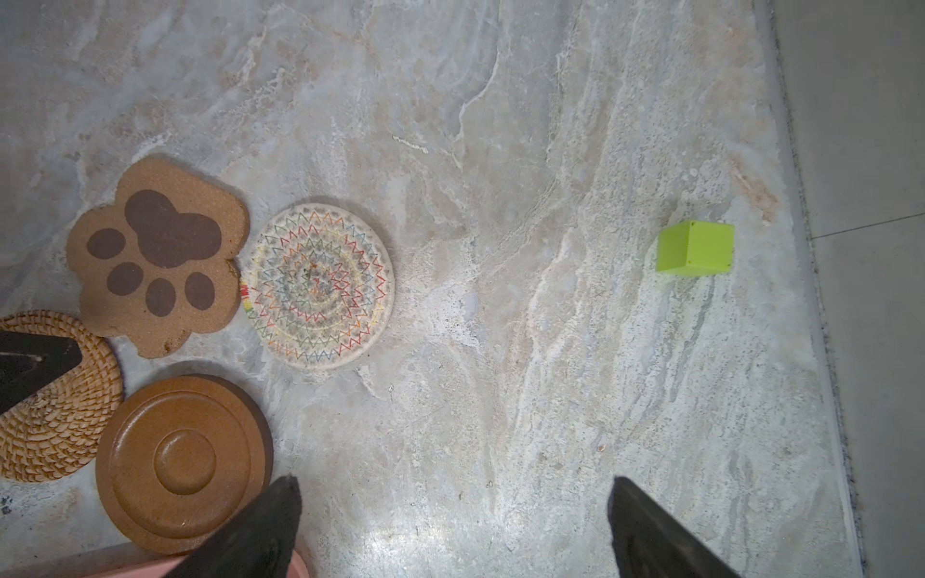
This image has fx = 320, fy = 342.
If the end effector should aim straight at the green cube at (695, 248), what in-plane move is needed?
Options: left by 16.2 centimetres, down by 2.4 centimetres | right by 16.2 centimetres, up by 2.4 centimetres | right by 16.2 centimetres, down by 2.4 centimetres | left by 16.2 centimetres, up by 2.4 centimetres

right by 16.2 centimetres, up by 2.4 centimetres

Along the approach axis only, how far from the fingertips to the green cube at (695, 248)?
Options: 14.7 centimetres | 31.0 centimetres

14.7 centimetres

